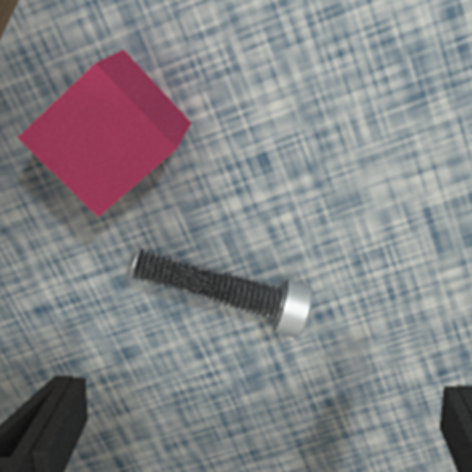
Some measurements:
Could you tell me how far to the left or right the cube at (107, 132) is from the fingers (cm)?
2.9 cm to the left.

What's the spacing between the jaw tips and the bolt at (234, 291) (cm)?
Approx. 3.4 cm.

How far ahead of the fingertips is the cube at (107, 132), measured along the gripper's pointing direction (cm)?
Approx. 1.8 cm.

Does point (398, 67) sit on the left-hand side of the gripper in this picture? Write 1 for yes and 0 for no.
0

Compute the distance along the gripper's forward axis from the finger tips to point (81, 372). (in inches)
Approx. 1.7 in.

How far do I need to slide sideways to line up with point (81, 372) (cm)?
4.7 cm to the left.

